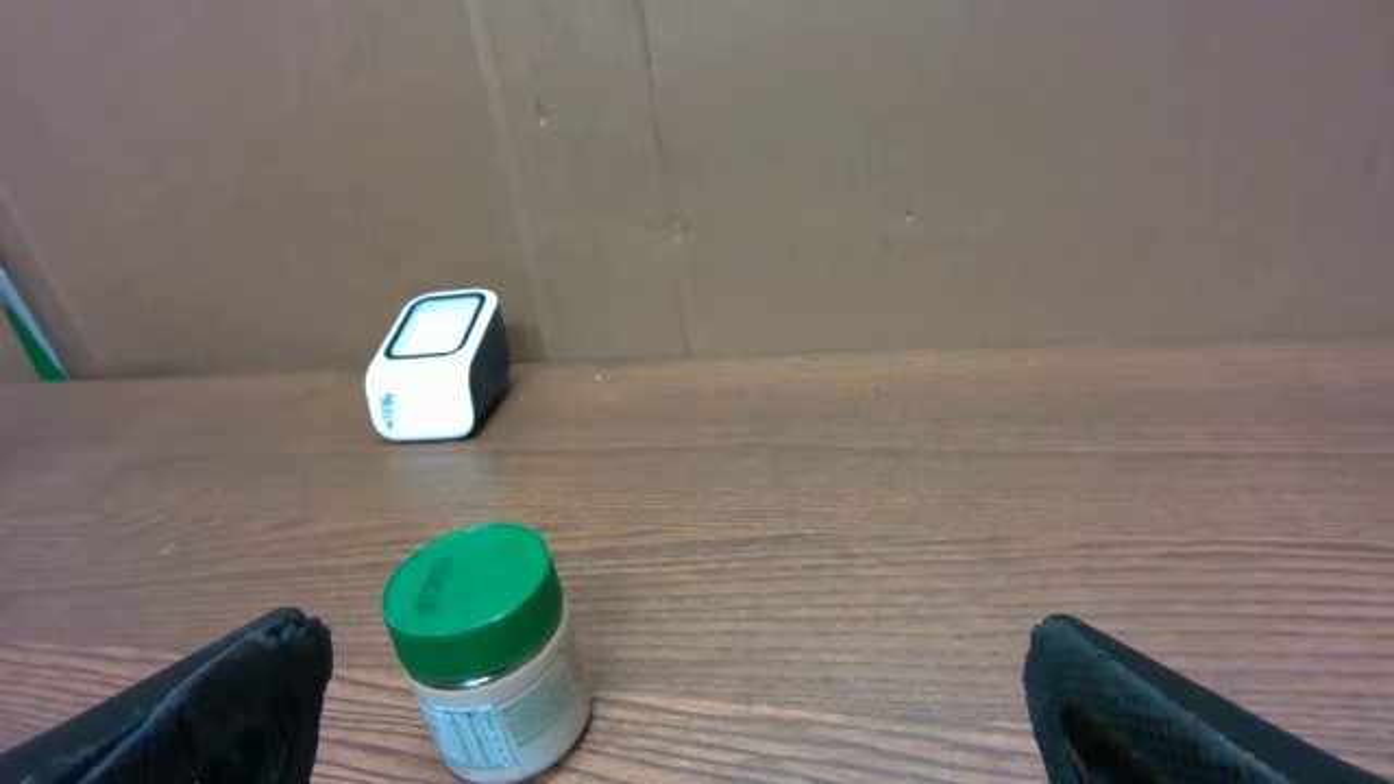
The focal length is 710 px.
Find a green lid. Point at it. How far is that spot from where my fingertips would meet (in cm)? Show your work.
Where the fingertips would meet: pixel (689, 648), depth ≈ 9.5 cm
Green lid: pixel (471, 597), depth ≈ 26.3 cm
Ahead = object depth − fingertip depth = 26.3 − 9.5 = 16.8 cm
Right of the fingertips ≈ -8.2 cm
Down from the fingertips ≈ 4.3 cm
Total distance = √(ahead² + right² + down²) = √(16.8² + (-8.2)² + 4.3²) = 19.2 cm
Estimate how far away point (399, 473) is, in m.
0.533
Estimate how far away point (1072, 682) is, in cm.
8.4
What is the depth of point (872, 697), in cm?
30.1
